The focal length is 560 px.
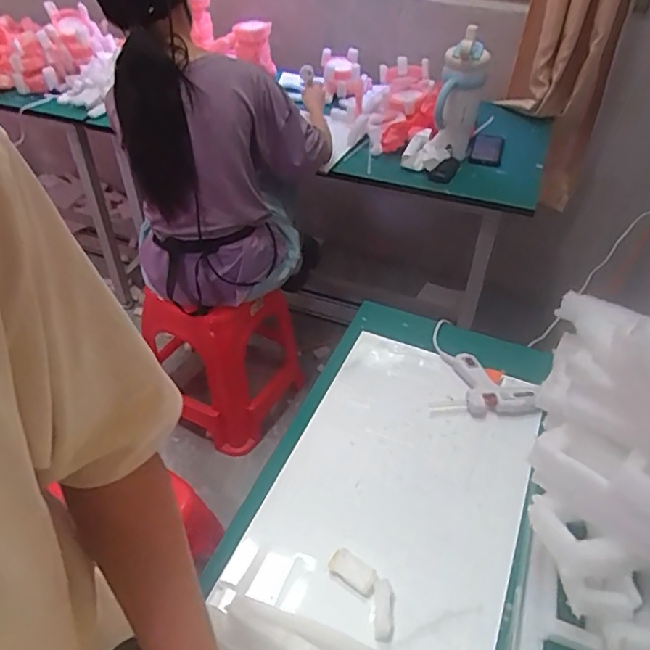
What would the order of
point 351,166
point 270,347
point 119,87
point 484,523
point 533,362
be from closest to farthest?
point 484,523, point 533,362, point 119,87, point 351,166, point 270,347

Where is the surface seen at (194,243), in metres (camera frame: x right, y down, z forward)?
(-0.289, -0.180, 1.232)

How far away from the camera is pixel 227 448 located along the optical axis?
5.458 feet

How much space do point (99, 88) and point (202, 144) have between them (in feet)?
2.32

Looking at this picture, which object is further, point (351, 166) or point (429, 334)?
point (351, 166)

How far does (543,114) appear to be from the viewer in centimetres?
172.2

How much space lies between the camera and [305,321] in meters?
2.19

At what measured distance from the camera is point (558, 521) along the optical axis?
0.56 meters

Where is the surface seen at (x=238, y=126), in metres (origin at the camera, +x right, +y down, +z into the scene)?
(-0.177, -0.406, 1.140)

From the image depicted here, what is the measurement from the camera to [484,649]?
0.57 meters

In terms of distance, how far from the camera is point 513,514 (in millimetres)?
688

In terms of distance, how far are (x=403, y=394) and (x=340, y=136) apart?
97.3 cm

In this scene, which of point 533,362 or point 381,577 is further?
point 533,362

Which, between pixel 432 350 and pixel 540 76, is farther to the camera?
pixel 540 76

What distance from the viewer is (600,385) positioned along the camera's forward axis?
537mm

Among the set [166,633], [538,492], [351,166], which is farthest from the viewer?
[351,166]

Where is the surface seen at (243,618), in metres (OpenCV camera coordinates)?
(-0.081, 0.291, 0.552)

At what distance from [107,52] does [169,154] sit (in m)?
0.78

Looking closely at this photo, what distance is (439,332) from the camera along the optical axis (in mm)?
941

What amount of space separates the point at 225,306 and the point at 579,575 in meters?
1.04

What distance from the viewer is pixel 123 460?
407 millimetres

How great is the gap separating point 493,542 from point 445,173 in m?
0.98

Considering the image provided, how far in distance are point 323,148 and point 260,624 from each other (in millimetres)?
1076
